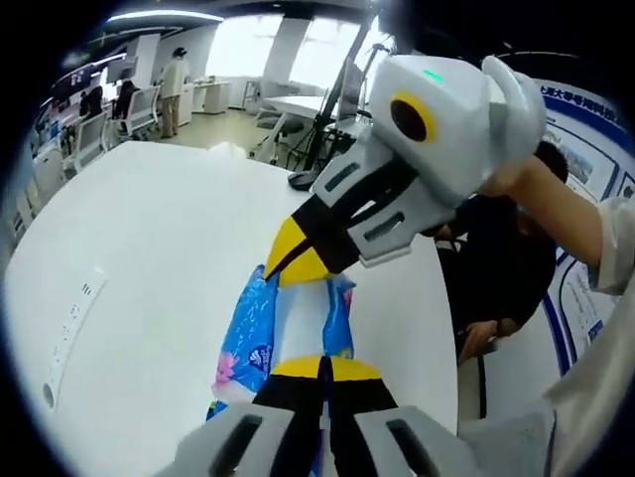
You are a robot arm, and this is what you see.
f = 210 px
| camera range to point [182, 191] | 339 millimetres |
| z offset point [460, 333] from point [313, 371] | 456 millimetres |
| the white table at pixel [159, 258] distance from viewpoint | 236 millimetres |
